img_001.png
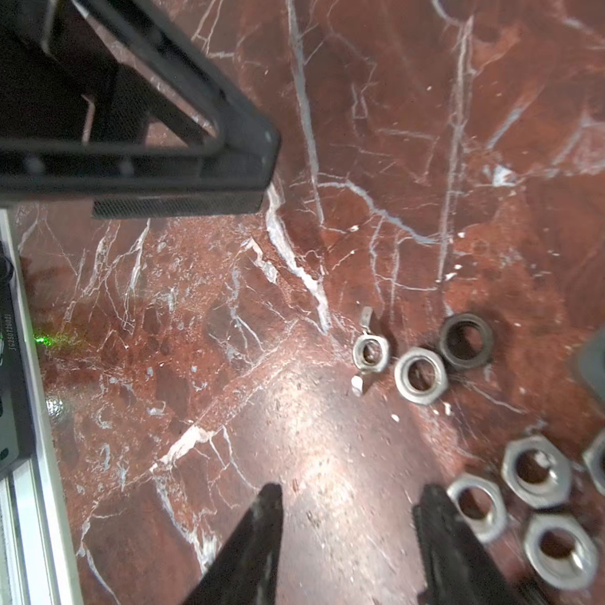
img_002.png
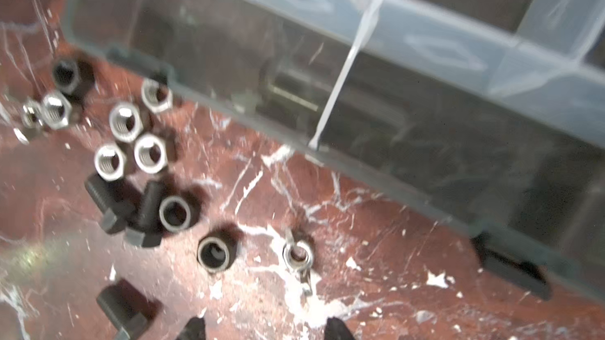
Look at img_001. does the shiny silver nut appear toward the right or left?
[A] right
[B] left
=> A
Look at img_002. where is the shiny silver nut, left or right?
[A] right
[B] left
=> B
